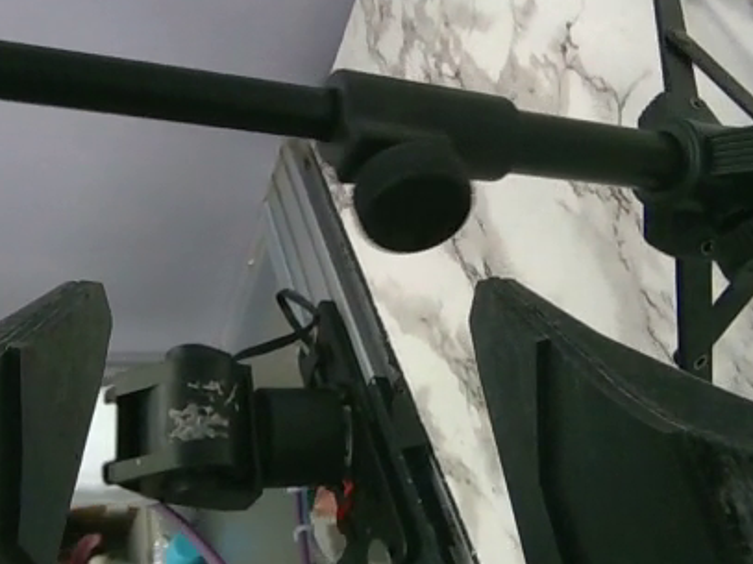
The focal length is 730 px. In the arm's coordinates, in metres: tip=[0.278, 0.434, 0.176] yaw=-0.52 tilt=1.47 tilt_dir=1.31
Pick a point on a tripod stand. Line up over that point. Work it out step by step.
Tripod stand: pixel (740, 198)
Spot straight below the gripper: (717, 338)
Error right in the picture ≈ 0.033 m
Error up in the picture ≈ 0.023 m
Picture right, in the arm's axes = (cos(yaw), sin(yaw)) = (cos(-0.52), sin(-0.52)) = (0.868, -0.497)
Picture up, in the arm's axes = (-sin(yaw), cos(yaw)) = (0.497, 0.868)
Move = error right × picture right + error up × picture up = 0.033 × (0.868, -0.497) + 0.023 × (0.497, 0.868) = (0.040, 0.004) m
Target = tip + move = (0.278, 0.434) + (0.040, 0.004) = (0.318, 0.438) m
Length of the move = √(0.040² + 0.004²) = 0.040 m
Lined up already (within 0.02 m)? 0.040 ≥ 0.02, so no
